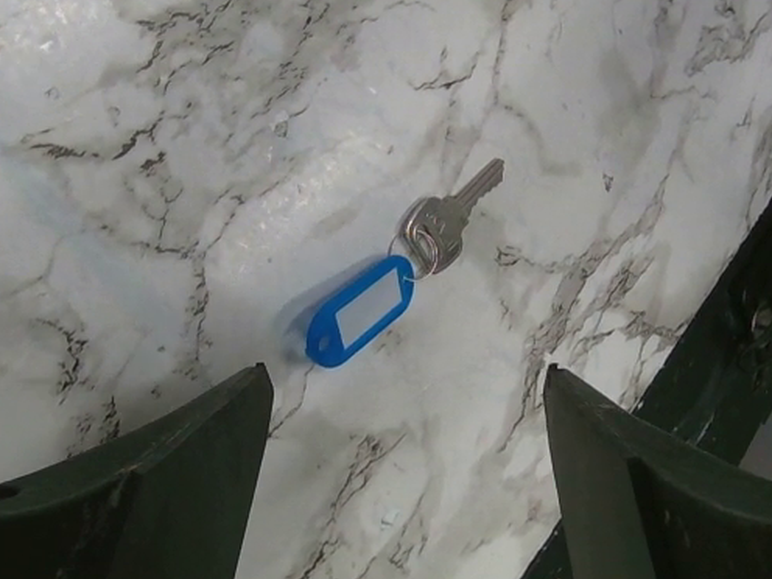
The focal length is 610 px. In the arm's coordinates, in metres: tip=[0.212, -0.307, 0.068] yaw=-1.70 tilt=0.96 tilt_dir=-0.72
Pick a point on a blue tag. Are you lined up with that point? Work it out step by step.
Blue tag: pixel (350, 316)
Spot straight below the gripper: (317, 355)
Error right in the picture ≈ 0.013 m
Error up in the picture ≈ 0.011 m
Picture right, in the arm's axes = (cos(yaw), sin(yaw)) = (cos(-1.70), sin(-1.70)) = (-0.129, -0.992)
Picture up, in the arm's axes = (-sin(yaw), cos(yaw)) = (0.992, -0.129)
Move = error right × picture right + error up × picture up = 0.013 × (-0.129, -0.992) + 0.011 × (0.992, -0.129) = (0.009, -0.014) m
New position = tip + move = (0.212, -0.307) + (0.009, -0.014) = (0.221, -0.321) m
Length of the move = √(0.009² + (-0.014)²) = 0.017 m
Lined up (within 0.02 m)? 0.017 < 0.02, so yes
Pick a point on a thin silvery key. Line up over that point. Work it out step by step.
Thin silvery key: pixel (436, 221)
Spot straight below the gripper: (317, 355)
Error right in the picture ≈ 0.050 m
Error up in the picture ≈ 0.040 m
Picture right, in the arm's axes = (cos(yaw), sin(yaw)) = (cos(-1.70), sin(-1.70)) = (-0.129, -0.992)
Picture up, in the arm's axes = (-sin(yaw), cos(yaw)) = (0.992, -0.129)
Move = error right × picture right + error up × picture up = 0.050 × (-0.129, -0.992) + 0.040 × (0.992, -0.129) = (0.033, -0.055) m
New position = tip + move = (0.212, -0.307) + (0.033, -0.055) = (0.245, -0.362) m
Length of the move = √(0.033² + (-0.055)²) = 0.064 m
Lined up to begin with (within 0.02 m)? 0.064 ≥ 0.02, so no
